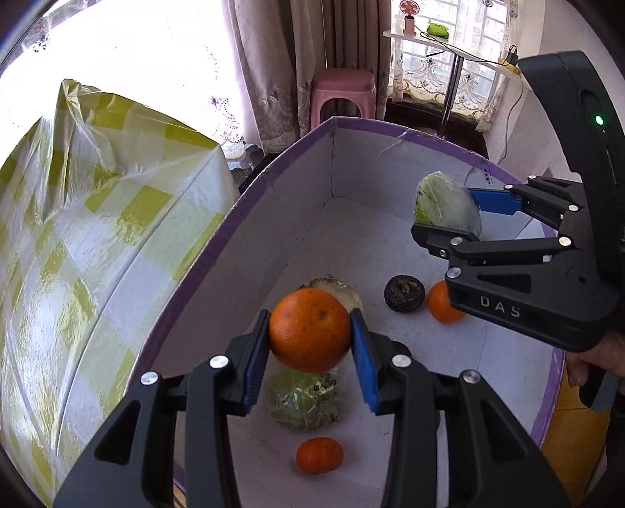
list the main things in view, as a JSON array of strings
["white box with purple rim", "orange fruits", "dark round fruits", "plastic-wrapped produce", "black grippers", "checked plastic sheet", "pink stool", "curtains", "small table", "small fan"]
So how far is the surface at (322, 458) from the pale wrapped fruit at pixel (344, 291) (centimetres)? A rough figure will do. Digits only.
14
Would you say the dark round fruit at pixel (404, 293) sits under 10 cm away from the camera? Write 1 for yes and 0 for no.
0
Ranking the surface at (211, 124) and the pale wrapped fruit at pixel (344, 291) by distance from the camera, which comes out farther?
surface at (211, 124)
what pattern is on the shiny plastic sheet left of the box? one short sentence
It has a yellow-green and white checked pattern.
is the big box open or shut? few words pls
open at the top
